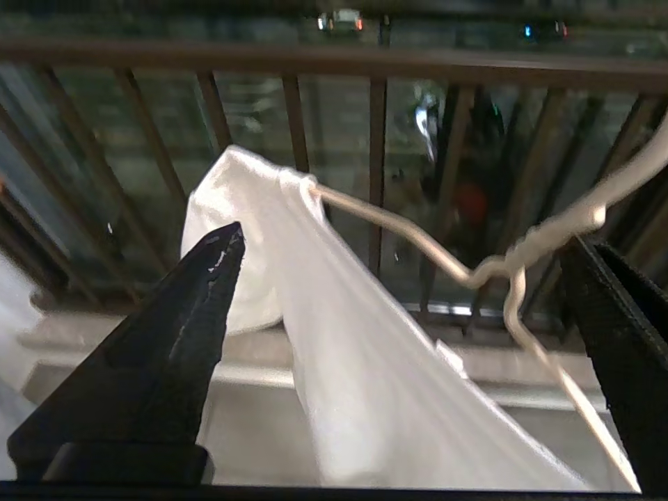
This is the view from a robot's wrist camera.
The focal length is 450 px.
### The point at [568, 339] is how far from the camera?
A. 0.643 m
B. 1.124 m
B

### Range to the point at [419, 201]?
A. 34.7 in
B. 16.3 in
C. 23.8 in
A

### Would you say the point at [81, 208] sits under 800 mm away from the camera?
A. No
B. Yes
A

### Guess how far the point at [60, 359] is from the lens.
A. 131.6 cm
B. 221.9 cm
A

